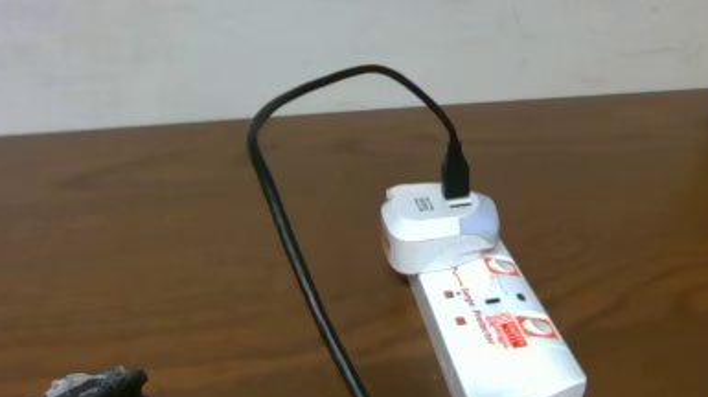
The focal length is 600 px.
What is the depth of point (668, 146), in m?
0.57
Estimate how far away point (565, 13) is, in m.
0.63
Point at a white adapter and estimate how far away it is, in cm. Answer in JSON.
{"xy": [436, 228], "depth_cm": 34.9}
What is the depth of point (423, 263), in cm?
35.0
